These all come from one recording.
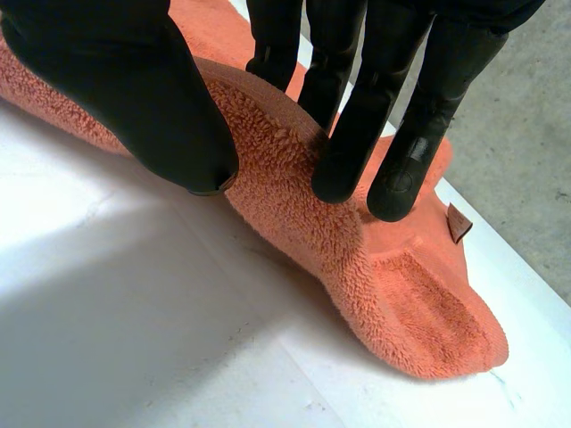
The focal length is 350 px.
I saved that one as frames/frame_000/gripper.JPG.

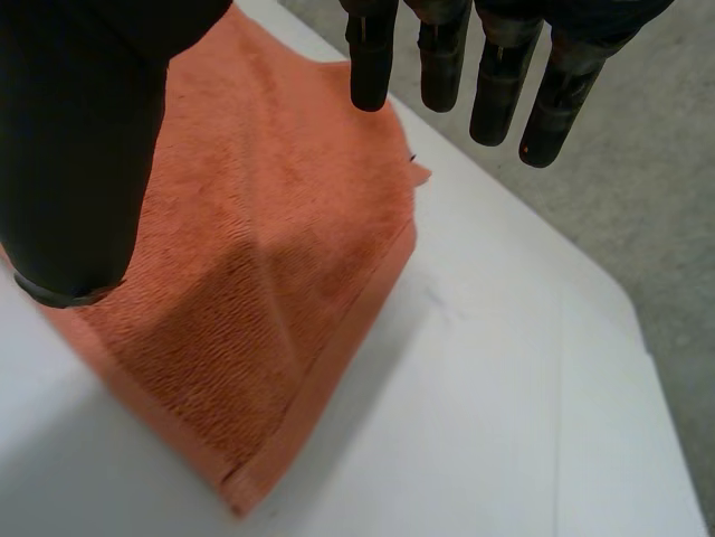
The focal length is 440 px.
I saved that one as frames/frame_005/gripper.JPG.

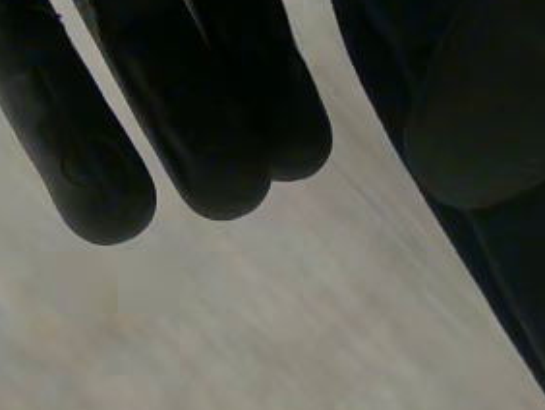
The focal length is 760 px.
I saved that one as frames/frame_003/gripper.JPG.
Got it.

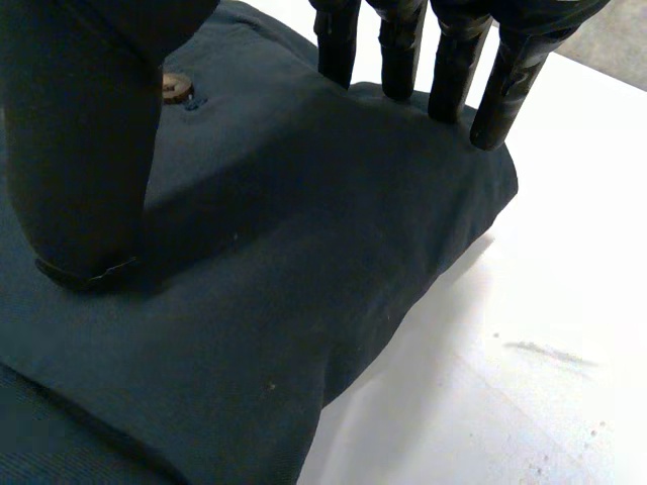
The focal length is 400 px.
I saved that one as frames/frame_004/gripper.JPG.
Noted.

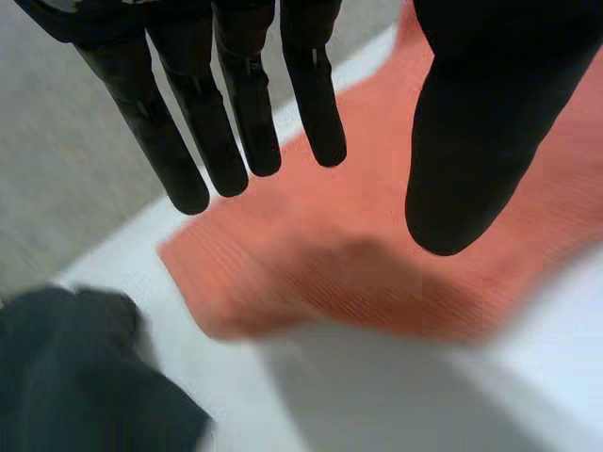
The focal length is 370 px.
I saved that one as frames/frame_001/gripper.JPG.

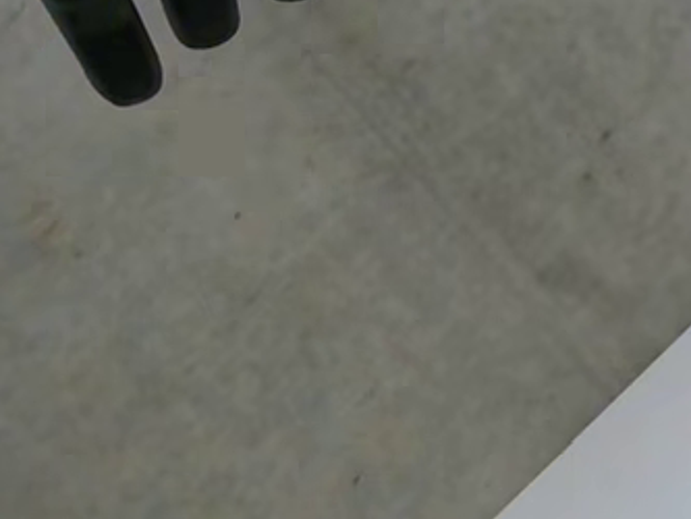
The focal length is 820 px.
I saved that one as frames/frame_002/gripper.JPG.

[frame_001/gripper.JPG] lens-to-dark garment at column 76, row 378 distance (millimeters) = 186
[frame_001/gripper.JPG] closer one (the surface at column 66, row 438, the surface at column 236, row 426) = surface at column 66, row 438
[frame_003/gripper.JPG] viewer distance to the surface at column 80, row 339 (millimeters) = 686
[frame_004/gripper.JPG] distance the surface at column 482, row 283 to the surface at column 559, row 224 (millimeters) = 90
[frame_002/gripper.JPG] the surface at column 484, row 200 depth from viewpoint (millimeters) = 661
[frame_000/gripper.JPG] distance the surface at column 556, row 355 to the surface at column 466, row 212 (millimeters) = 235
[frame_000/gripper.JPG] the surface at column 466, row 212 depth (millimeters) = 556
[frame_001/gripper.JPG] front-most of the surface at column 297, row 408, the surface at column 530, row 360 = surface at column 530, row 360
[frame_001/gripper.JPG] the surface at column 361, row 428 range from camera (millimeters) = 171
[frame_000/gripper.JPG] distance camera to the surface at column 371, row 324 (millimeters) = 182
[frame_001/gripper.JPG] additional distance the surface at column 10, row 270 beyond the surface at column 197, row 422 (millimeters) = 429
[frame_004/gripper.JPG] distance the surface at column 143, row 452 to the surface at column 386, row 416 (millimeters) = 91
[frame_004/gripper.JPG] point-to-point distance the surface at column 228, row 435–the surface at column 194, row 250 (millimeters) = 50
